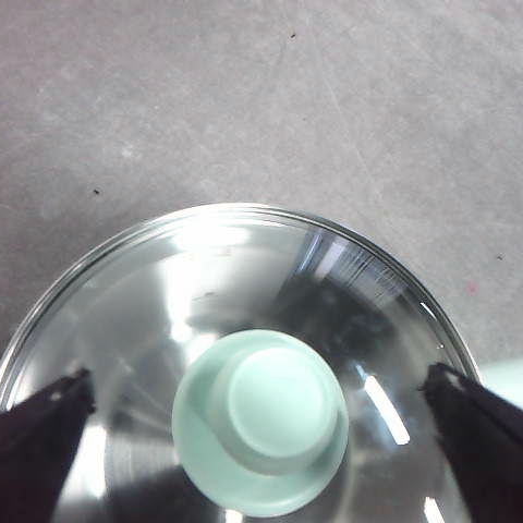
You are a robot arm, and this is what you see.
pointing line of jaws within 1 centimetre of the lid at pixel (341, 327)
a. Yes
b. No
b
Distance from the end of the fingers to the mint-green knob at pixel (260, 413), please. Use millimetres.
8 millimetres
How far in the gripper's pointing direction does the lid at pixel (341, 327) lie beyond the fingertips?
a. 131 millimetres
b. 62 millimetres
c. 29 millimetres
b
